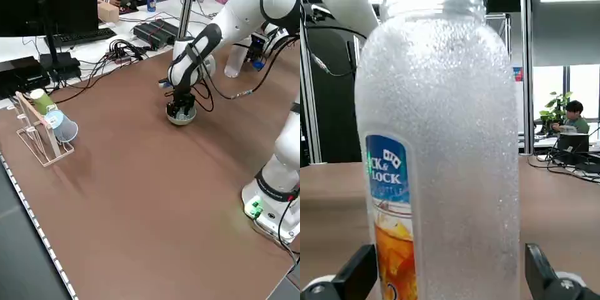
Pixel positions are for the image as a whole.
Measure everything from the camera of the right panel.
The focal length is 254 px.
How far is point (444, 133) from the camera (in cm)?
11.2
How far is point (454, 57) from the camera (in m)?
0.110
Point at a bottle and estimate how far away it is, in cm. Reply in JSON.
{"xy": [443, 157], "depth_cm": 11.4}
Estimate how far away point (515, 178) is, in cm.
13.7
